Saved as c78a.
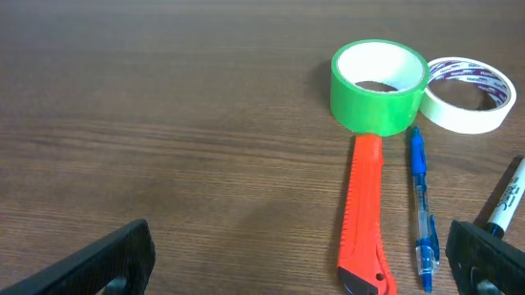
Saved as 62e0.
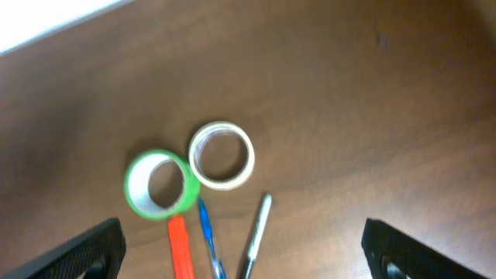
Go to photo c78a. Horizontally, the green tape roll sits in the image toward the right.
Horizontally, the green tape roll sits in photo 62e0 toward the left.
